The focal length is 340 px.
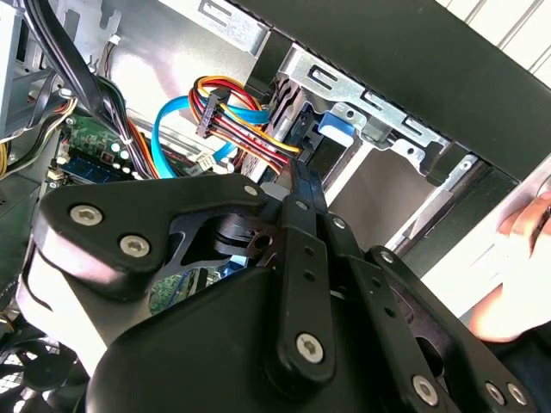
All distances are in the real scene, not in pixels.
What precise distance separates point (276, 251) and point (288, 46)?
83 millimetres

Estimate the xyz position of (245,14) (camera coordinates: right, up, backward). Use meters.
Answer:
(-0.010, 0.070, -0.124)

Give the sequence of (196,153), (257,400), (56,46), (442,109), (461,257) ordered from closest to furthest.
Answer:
(257,400) < (442,109) < (56,46) < (196,153) < (461,257)

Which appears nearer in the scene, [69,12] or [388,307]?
[388,307]

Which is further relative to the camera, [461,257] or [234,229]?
[461,257]

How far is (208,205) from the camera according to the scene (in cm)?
9.5

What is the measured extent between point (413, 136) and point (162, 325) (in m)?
0.13

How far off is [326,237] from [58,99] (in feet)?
0.84

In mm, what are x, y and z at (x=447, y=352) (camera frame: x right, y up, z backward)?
(47, -41, -92)

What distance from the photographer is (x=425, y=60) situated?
0.13 meters

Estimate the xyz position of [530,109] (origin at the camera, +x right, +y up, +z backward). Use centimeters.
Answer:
(10.6, 3.9, -13.9)

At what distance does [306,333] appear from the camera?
0.07 meters

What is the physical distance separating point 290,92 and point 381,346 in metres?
0.17

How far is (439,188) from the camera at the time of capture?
0.17 m

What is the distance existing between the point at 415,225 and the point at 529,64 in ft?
0.79

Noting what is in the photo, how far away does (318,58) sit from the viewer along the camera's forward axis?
13.3cm

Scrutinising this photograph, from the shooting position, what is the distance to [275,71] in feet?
0.45

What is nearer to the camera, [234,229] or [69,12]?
[234,229]

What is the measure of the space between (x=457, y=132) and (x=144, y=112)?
26.7cm

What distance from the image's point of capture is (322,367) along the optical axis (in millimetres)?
62

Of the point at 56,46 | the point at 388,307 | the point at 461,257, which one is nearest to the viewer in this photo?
the point at 388,307

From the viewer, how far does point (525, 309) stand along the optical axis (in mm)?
437

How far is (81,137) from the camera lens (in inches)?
12.19
